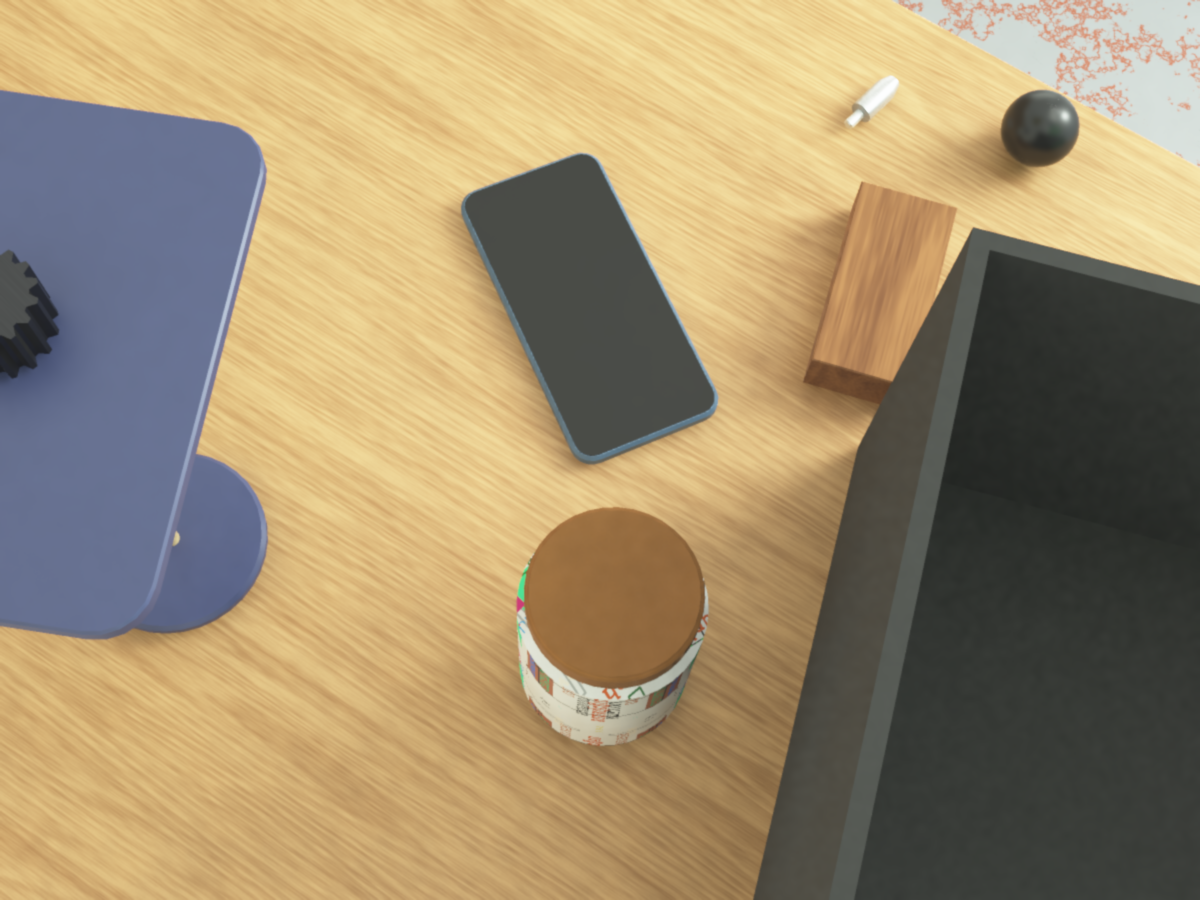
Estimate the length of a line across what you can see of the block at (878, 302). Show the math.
Actual size ≈ 10.8 cm
Edge pixels: (852, 396), (909, 194)
Size in pixels = √((909 − 852)² + (396 − 194)²) = 210 px
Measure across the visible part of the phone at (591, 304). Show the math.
Actual size ≈ 7.8 cm
Edge pixels: (518, 338), (657, 274)
Size in pixels = √((657 − 518)² + (338 − 274)²) = 153 px
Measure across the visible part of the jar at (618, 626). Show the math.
Actual size ≈ 7.5 cm
Edge pixels: (517, 626), (706, 626)
Size in pixels = 706 − 517 = 189 px
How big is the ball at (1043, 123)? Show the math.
Actual size ≈ 3.9 cm
Edge pixels: (1011, 156), (1068, 100)
Size in pixels = √((1068 − 1011)² + (156 − 100)²) = 80 px
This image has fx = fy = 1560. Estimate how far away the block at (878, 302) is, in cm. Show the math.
Depth = focal length × actual size ÷ size in pixels = 1560 × 10.8 ÷ 210 = 80.2 cm
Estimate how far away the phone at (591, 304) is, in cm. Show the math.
Depth = focal length × actual size ÷ size in pixels = 1560 × 7.8 ÷ 153 = 79.5 cm
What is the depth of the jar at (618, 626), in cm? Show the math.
Depth = focal length × actual size ÷ size in pixels = 1560 × 7.5 ÷ 189 = 61.9 cm
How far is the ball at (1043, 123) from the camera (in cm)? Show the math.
Depth = focal length × actual size ÷ size in pixels = 1560 × 3.9 ÷ 80 = 76.0 cm
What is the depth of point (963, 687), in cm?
72.3
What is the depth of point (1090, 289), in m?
0.56
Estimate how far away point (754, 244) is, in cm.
80.6
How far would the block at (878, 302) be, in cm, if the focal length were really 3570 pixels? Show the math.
Depth = focal length × actual size ÷ size in pixels = 3570 × 10.8 ÷ 210 = 183.6 cm
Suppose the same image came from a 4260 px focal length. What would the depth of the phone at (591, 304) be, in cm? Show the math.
Depth = focal length × actual size ÷ size in pixels = 4260 × 7.8 ÷ 153 = 217.2 cm
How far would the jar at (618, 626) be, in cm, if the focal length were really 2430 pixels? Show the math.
Depth = focal length × actual size ÷ size in pixels = 2430 × 7.5 ÷ 189 = 96.4 cm
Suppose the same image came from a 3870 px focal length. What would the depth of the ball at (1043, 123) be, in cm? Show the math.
Depth = focal length × actual size ÷ size in pixels = 3870 × 3.9 ÷ 80 = 188.7 cm
